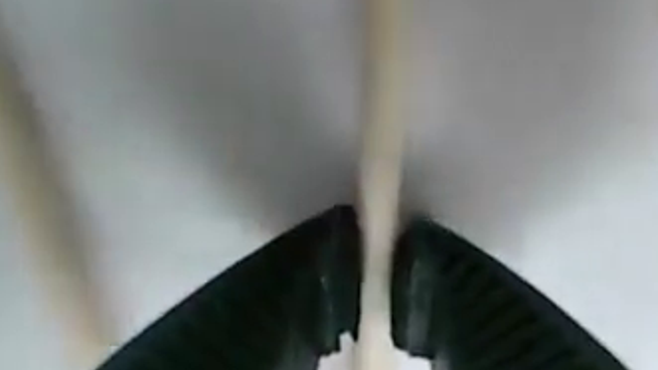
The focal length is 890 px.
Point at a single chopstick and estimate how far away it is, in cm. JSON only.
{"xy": [384, 32], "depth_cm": 13.9}
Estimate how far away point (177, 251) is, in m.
0.153
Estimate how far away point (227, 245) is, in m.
0.152
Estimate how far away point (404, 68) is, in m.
0.141
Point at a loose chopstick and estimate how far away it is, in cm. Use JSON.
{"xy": [32, 172], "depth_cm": 14.8}
